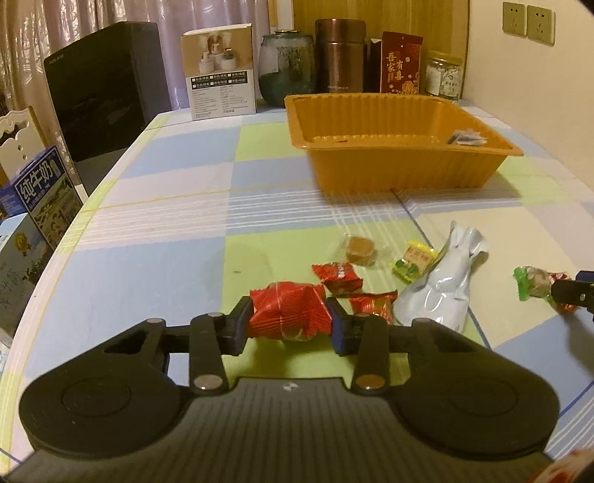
farther-by the silver pouch @ (443, 282) vs the big red candy @ (289, 313): 3.1 centimetres
the small dark packet @ (466, 137) camera depth: 23.0 centimetres
which nearer the point at (306, 363) vs the point at (366, 45): the point at (306, 363)
the point at (438, 115)-the point at (337, 15) closer to camera: the point at (438, 115)
